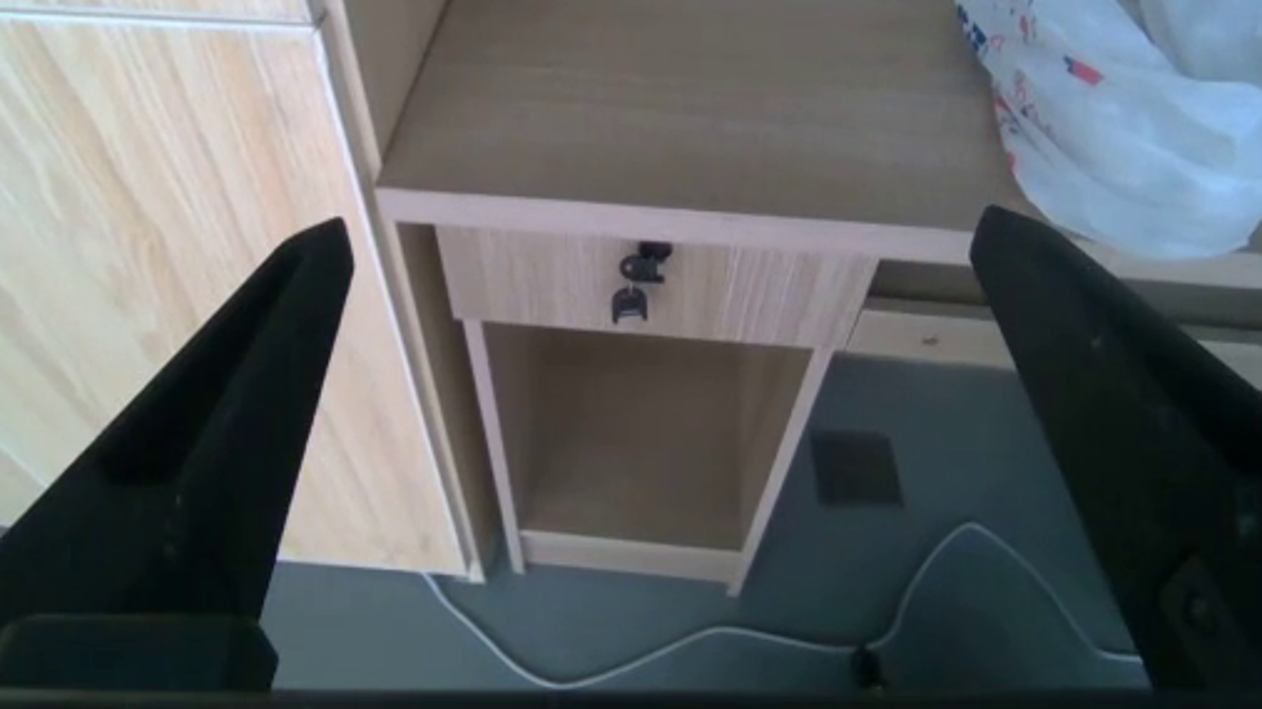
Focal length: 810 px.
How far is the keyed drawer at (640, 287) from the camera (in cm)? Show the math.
True span: about 29.3 cm
Edges: (446, 273), (860, 304)
Span in the image = sqrt((860 - 446)^2 + (304 - 273)^2) = 415 px
Depth = focal length * true span / span in the image = 810 * 29.3 / 415 = 57.2 cm
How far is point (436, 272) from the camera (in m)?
0.637
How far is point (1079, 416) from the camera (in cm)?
10.3
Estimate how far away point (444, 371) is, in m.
0.711
